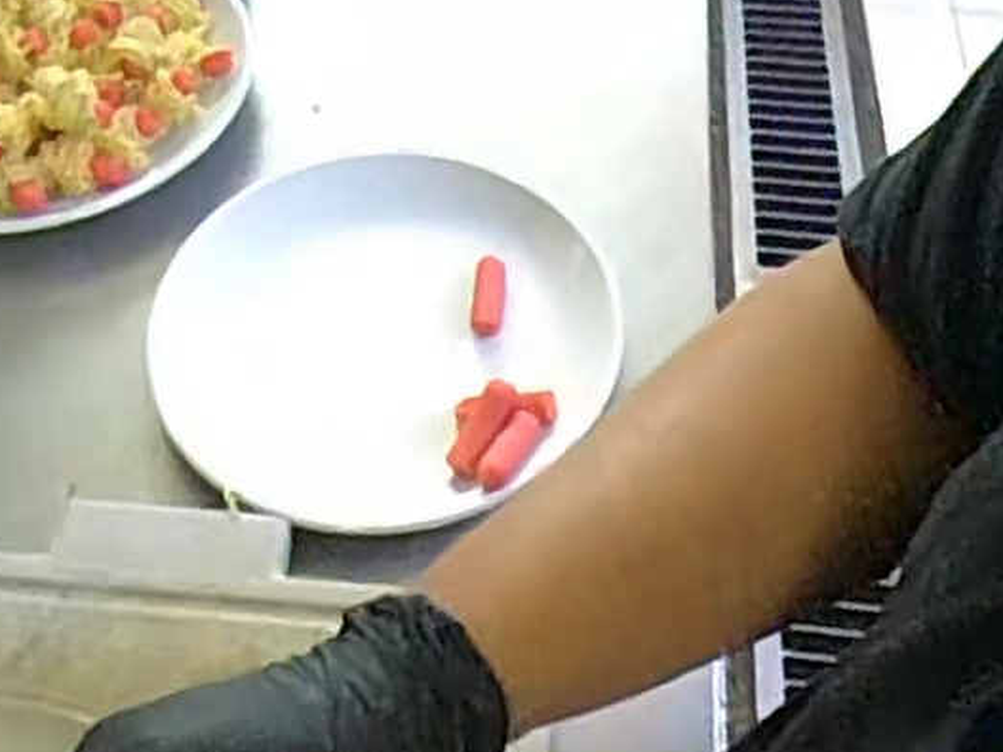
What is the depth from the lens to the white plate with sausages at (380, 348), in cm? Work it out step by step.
Opposite edges: (146, 342), (625, 342)
Actual size parallel to the image plane: about 24.1 cm
Size in pixels = 625 - 146 = 479 px
Focal length: about 1300 px
Distance from the camera = focal length * actual size / size in pixels = 1300 * 24.1 / 479 = 65.4 cm
